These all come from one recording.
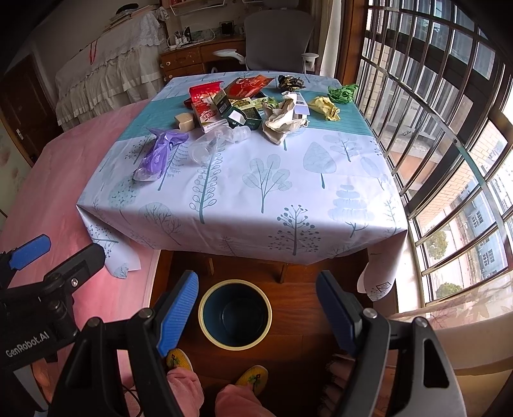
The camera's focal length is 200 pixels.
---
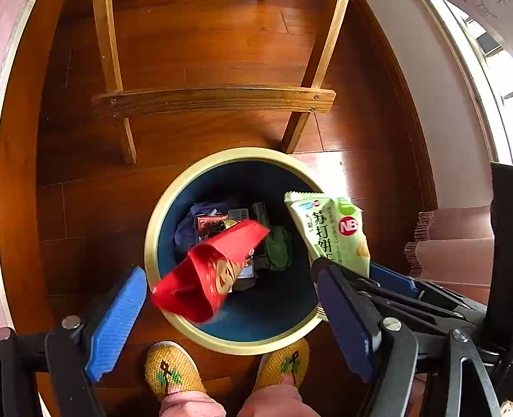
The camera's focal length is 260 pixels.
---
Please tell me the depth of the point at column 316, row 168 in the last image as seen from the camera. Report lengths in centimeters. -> 59.7
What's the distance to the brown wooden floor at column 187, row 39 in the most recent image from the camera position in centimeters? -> 54.5
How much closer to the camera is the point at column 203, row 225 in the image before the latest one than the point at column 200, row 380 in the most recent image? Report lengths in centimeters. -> 17.5
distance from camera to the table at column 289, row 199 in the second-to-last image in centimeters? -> 27.9
